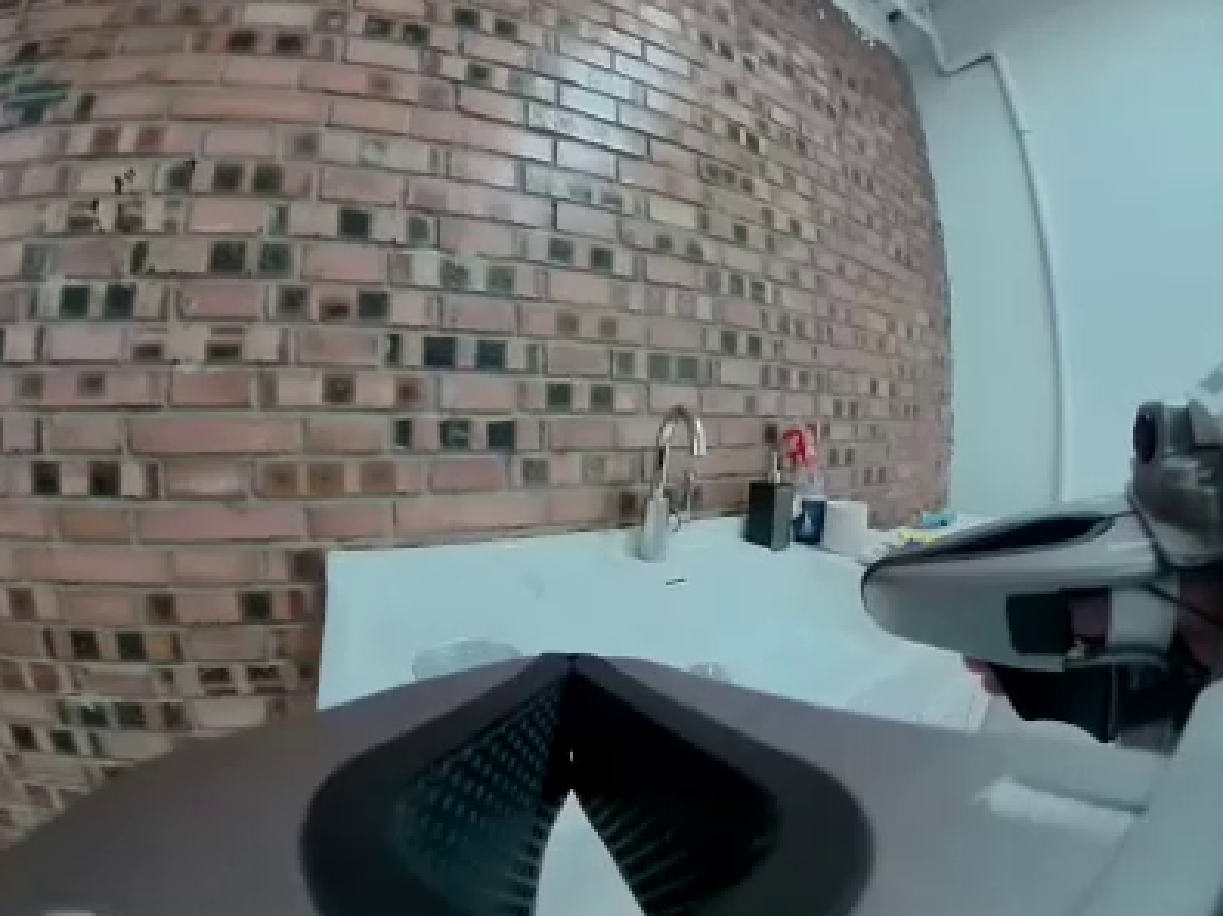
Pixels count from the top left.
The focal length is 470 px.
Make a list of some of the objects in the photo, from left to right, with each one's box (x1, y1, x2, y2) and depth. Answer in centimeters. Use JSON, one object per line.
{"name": "white sink", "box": [319, 520, 985, 727], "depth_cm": 55.1}
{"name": "chrome faucet", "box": [638, 405, 706, 563], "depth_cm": 75.9}
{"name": "black soap dispenser", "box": [743, 427, 793, 551], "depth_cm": 84.1}
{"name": "white cup", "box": [820, 498, 870, 557], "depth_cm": 81.3}

